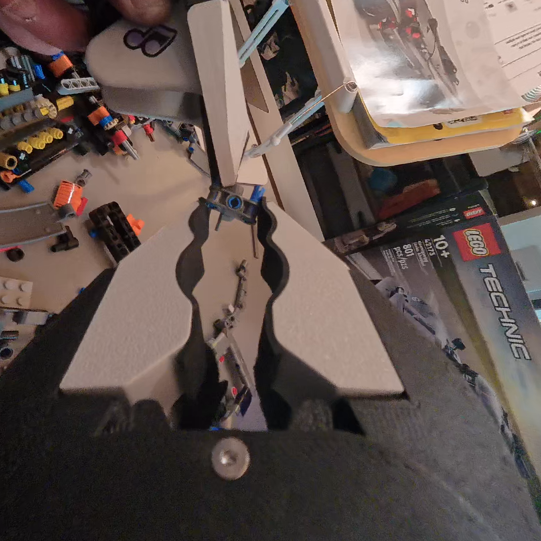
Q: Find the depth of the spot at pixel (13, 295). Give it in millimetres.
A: 166 mm.
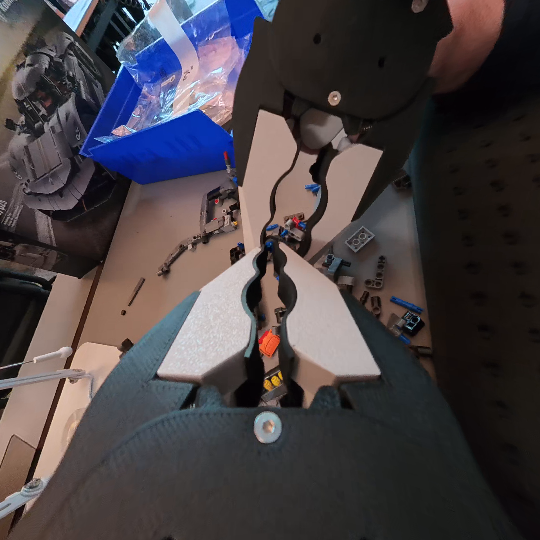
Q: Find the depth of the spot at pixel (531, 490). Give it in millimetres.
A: 120 mm.
